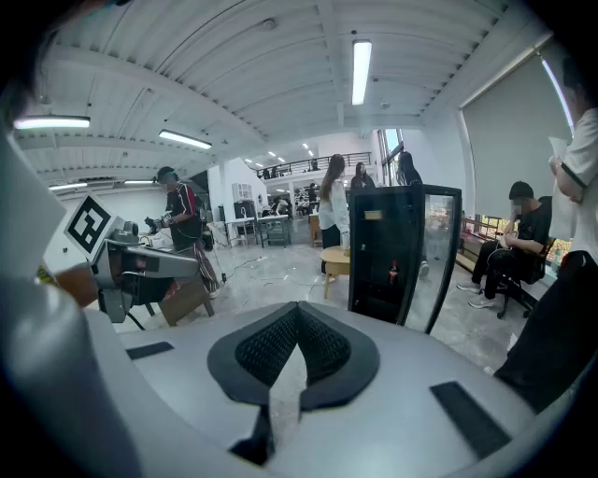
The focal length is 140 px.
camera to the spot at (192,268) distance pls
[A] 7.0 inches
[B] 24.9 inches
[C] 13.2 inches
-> [A]
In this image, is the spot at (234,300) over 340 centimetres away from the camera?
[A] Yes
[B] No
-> [B]
